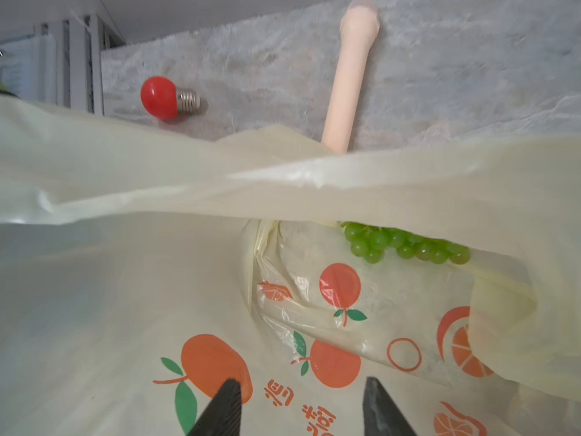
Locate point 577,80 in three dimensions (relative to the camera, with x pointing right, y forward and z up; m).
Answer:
(0.360, 0.356, 0.160)

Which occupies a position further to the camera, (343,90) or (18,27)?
(18,27)

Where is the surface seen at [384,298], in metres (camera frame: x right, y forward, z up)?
(0.095, 0.288, -0.076)

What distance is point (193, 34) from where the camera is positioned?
16.41 inches

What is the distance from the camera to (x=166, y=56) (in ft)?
1.335

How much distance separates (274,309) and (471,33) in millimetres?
425

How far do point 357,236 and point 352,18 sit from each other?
0.829ft

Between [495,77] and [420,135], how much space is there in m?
0.129

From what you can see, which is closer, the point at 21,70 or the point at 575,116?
the point at 575,116

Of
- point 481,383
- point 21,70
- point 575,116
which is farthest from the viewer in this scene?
point 21,70

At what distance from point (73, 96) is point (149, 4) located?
0.572 ft

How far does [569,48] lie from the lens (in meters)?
0.373

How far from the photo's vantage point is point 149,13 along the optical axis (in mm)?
454

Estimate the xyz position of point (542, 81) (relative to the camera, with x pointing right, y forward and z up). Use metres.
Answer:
(0.318, 0.359, 0.160)

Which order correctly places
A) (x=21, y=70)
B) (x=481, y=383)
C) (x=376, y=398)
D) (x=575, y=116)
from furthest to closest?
(x=21, y=70), (x=575, y=116), (x=481, y=383), (x=376, y=398)

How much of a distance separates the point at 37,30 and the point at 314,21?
39.1cm

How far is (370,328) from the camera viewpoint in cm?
28.0

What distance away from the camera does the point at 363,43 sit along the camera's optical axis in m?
0.354

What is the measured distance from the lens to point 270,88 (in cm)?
38.1

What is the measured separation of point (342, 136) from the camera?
1.089 feet

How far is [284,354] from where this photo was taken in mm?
270

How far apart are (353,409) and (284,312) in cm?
9.8

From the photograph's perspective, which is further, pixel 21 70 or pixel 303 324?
pixel 21 70
